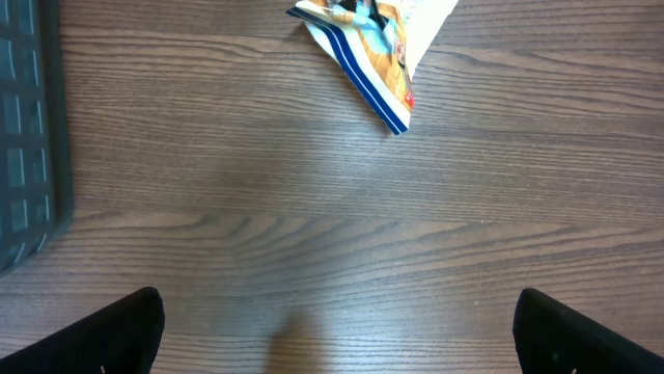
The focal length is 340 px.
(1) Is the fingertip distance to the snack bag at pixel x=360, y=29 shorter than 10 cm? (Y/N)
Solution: N
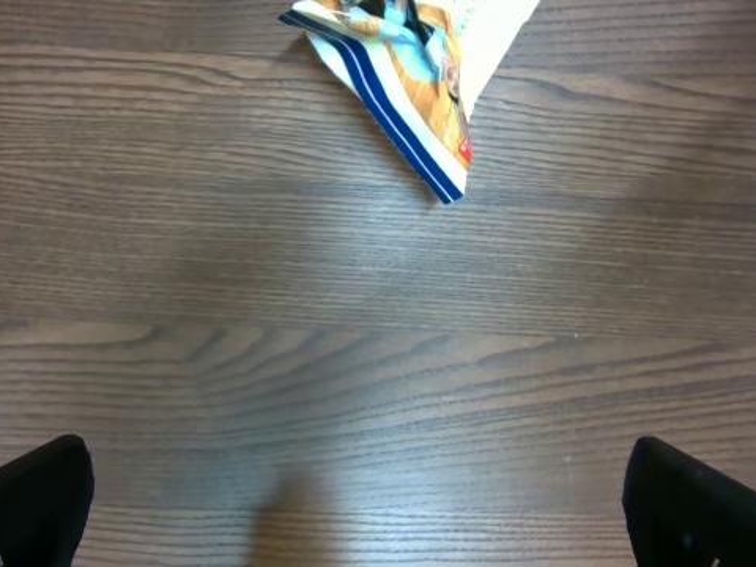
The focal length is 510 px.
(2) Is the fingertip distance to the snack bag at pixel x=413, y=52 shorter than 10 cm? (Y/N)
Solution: N
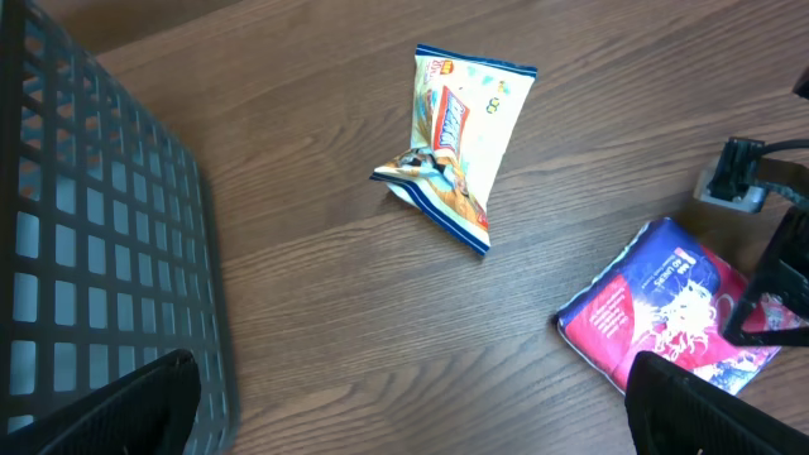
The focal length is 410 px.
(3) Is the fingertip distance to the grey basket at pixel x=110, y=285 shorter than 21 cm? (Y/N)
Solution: N
